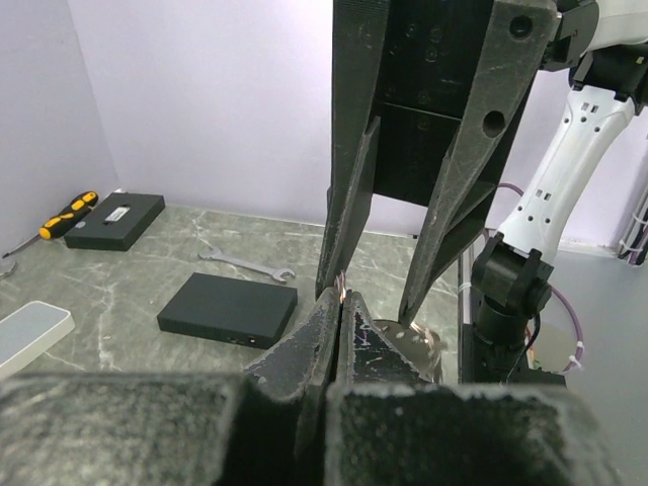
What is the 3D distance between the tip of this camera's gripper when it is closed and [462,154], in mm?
67

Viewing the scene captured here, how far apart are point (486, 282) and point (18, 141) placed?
2.431 feet

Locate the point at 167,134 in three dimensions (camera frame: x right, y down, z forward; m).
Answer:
(-0.297, -0.209, 0.867)

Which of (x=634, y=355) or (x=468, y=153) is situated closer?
(x=468, y=153)

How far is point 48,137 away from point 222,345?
0.504 metres

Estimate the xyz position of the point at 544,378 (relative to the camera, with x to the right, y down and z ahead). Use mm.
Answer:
(269, 165, 508)

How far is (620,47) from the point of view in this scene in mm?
412

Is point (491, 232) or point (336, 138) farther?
point (491, 232)

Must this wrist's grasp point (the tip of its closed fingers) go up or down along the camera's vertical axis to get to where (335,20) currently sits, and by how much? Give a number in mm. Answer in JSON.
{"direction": "up", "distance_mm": 99}

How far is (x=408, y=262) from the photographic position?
2.374ft

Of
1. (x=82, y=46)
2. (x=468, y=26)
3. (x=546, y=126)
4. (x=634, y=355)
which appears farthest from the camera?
(x=82, y=46)

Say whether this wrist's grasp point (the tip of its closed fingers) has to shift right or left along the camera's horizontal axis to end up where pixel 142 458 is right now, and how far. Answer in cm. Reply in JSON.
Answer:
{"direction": "left", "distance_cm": 2.0}

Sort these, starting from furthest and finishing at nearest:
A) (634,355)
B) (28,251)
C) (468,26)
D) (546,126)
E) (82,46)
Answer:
(82,46) > (28,251) > (546,126) > (634,355) > (468,26)

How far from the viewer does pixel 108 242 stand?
0.745 metres

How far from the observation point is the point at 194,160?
34.75 inches

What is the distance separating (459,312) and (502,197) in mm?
281

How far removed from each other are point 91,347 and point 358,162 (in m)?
0.533

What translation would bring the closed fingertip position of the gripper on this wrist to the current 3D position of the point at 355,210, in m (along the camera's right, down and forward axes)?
(0.005, -0.031, 0.020)

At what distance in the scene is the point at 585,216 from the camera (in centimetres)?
73.6

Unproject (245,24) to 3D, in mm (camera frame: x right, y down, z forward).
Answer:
(-125, -355, 723)

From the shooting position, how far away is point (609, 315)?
604 millimetres

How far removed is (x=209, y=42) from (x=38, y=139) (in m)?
0.325

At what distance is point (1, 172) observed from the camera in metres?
0.715

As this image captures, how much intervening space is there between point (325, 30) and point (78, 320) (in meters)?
0.557

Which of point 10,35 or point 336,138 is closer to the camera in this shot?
point 336,138

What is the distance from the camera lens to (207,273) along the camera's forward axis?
0.657 m

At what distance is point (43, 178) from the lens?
0.785 m
